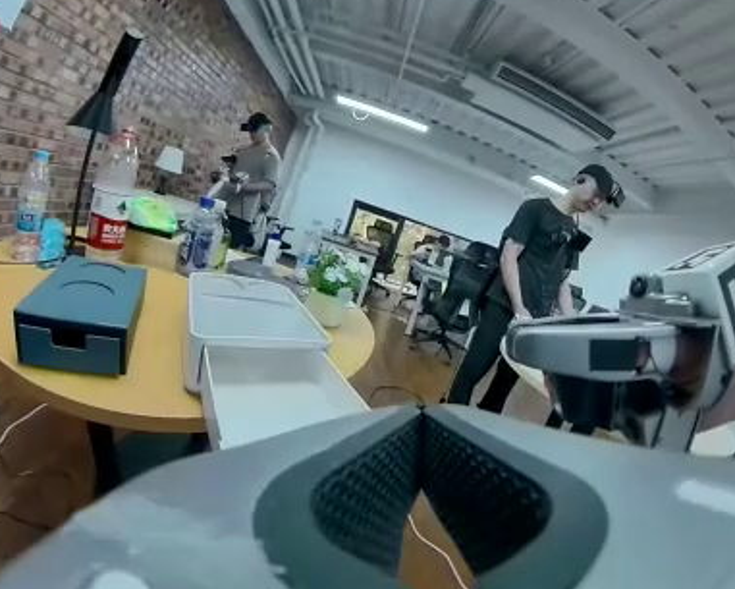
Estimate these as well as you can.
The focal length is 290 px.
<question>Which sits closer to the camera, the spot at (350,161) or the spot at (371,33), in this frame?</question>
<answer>The spot at (371,33).</answer>
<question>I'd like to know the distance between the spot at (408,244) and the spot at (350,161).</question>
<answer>Approximately 1.40 metres.</answer>
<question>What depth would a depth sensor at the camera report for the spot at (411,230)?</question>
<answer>Approximately 3.93 metres.</answer>
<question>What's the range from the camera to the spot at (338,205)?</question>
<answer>Approximately 3.85 metres.</answer>
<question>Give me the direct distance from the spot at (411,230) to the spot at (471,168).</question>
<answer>Approximately 1.21 metres.</answer>
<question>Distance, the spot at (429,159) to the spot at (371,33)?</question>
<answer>Approximately 1.88 metres.</answer>
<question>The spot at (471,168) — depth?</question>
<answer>Approximately 3.57 metres.</answer>
